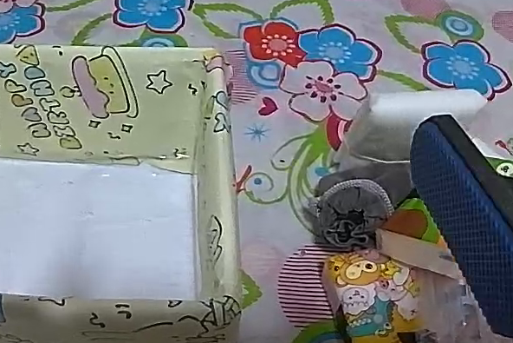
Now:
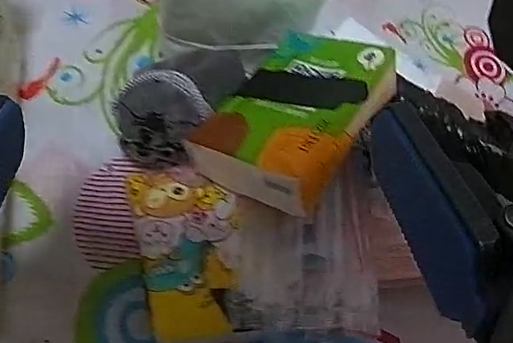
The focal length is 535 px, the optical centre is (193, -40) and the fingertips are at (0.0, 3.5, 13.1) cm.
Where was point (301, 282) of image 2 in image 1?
[464, 322]
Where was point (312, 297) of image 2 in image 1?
[472, 330]
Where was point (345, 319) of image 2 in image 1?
out of view
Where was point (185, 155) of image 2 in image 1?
[375, 241]
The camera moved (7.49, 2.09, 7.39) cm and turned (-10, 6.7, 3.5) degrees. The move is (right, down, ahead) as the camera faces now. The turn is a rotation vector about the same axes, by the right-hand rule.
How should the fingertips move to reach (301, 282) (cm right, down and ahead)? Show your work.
Same point in image 1: (464, 322)
Lens distortion: too large to triangulate
Depth ≈ 14.5 cm
Right of the camera ≈ 3.4 cm
Down from the camera ≈ 10.2 cm
From the fingertips = (right, down, depth) - fingertips = (3.4, 10.2, 14.5) - (0.0, 3.5, 13.1) = (3.4, 6.7, 1.4) cm
If I closed now, would that point be between the fingertips? no
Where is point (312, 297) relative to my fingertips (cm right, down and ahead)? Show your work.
Same point in image 1: (472, 330)
Lens distortion: too large to triangulate
Depth ≈ 13.8 cm
Right of the camera ≈ 3.7 cm
Down from the camera ≈ 10.3 cm
From the fingertips = (right, down, depth) - fingertips = (3.7, 10.3, 13.8) - (0.0, 3.5, 13.1) = (3.7, 6.8, 0.7) cm
If I closed now, would that point be between the fingertips? no
